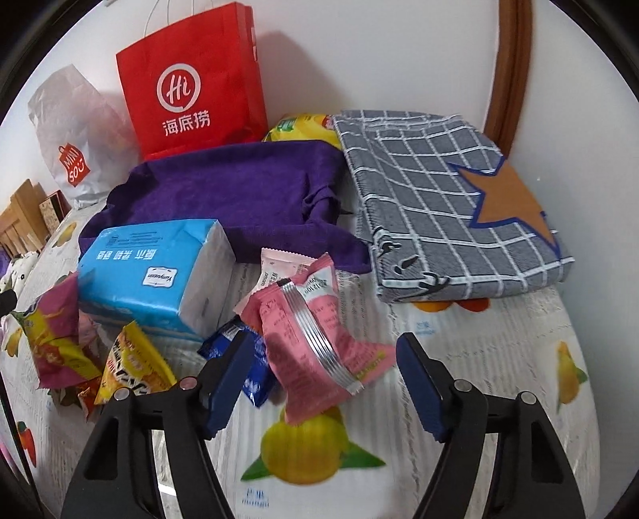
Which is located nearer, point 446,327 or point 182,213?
point 446,327

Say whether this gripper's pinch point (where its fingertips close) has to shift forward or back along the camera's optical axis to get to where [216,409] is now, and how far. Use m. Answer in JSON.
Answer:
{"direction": "back", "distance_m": 0.068}

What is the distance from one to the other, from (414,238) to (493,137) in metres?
0.43

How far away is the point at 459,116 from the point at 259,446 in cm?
48.5

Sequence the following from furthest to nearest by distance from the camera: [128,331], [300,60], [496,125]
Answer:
[496,125] > [300,60] > [128,331]

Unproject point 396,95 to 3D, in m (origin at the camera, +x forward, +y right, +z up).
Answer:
(0.366, 0.136, 0.334)

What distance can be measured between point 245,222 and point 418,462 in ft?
0.87

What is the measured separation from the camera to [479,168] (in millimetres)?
283

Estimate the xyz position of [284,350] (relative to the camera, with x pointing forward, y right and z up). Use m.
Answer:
(0.124, -0.021, -0.042)

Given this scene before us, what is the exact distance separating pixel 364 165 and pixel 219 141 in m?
0.25

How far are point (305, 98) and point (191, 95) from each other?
0.21 meters

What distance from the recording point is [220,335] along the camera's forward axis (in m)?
0.16

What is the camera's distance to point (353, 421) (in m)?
0.14

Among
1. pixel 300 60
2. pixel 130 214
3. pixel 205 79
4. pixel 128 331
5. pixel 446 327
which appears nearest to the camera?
pixel 128 331

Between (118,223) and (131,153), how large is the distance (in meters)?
0.18

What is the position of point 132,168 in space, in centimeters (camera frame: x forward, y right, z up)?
(33.5, -37.0, 19.8)

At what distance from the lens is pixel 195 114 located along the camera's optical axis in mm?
283

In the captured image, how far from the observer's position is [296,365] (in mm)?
120

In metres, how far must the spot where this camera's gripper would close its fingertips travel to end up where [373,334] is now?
0.06

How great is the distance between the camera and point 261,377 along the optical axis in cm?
14.1

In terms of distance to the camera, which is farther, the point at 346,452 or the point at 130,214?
the point at 130,214

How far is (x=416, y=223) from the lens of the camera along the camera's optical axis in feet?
0.67

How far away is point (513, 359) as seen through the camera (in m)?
0.15

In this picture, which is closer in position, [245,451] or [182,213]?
[245,451]

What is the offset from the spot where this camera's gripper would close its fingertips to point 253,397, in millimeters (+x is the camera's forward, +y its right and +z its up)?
(6, -46, -42)

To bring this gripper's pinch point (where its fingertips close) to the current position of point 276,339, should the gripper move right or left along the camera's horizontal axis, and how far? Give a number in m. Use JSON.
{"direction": "left", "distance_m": 0.027}

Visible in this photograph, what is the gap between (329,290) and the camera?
0.472 feet
